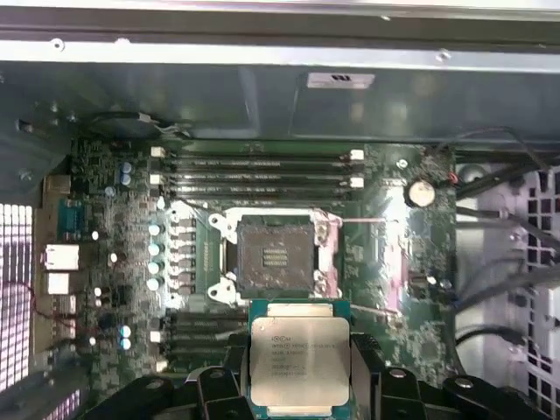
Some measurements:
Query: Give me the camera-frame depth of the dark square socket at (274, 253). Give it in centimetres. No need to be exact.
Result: 27
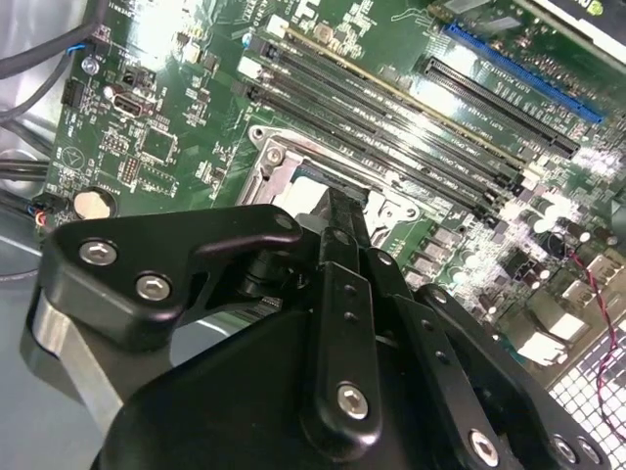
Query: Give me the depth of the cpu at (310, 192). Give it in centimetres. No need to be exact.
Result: 21
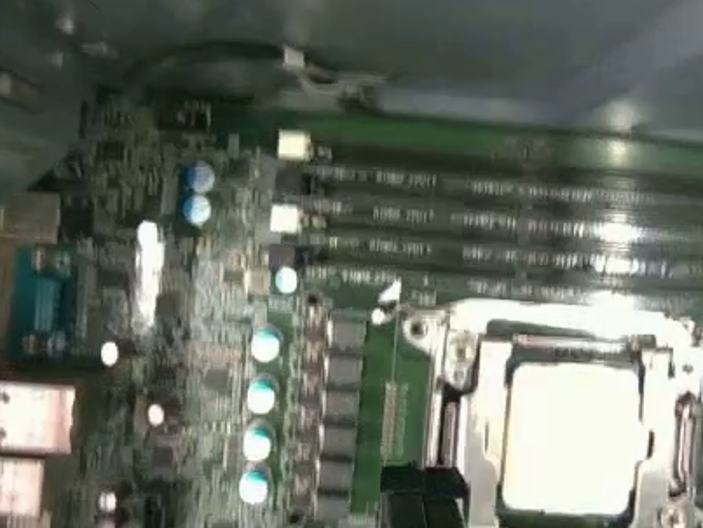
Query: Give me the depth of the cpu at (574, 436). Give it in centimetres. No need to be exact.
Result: 21
